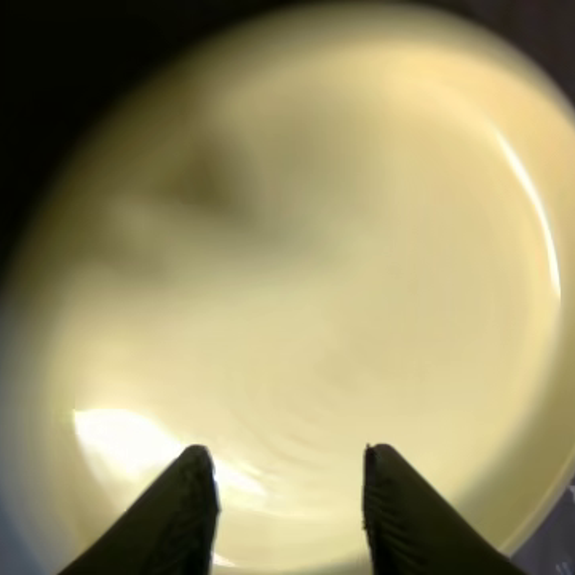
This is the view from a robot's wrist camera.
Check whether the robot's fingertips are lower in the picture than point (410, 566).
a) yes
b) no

b

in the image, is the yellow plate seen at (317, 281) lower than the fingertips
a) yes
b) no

b

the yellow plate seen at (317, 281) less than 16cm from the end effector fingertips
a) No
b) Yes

b

